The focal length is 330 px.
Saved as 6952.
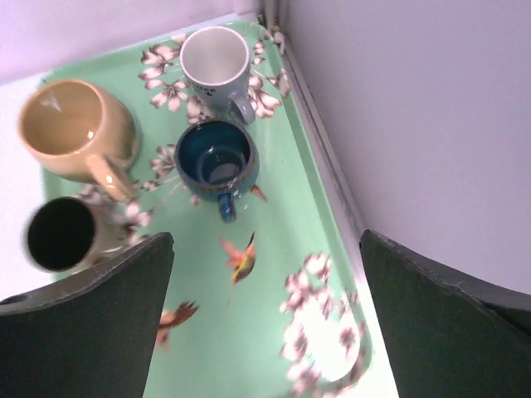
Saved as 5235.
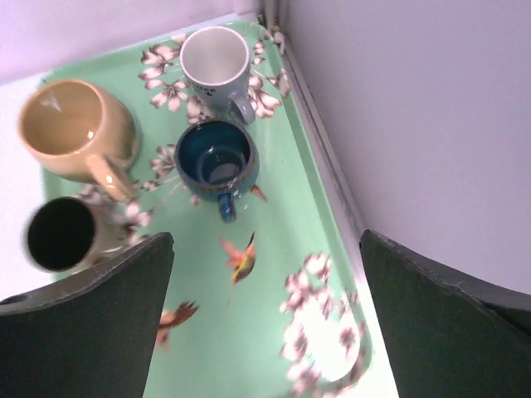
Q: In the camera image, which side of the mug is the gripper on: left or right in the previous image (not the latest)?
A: right
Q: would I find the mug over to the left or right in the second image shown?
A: left
